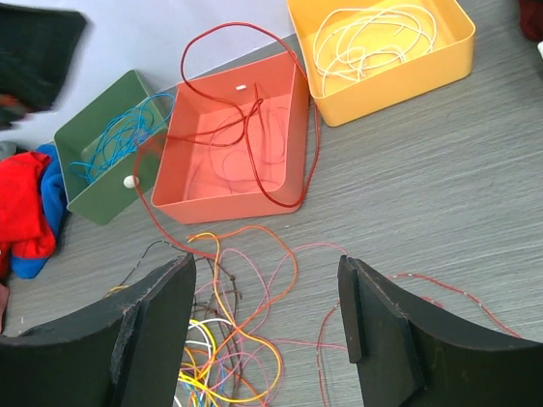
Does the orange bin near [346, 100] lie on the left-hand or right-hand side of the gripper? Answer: right
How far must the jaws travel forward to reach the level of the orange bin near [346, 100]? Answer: 0.308 metres
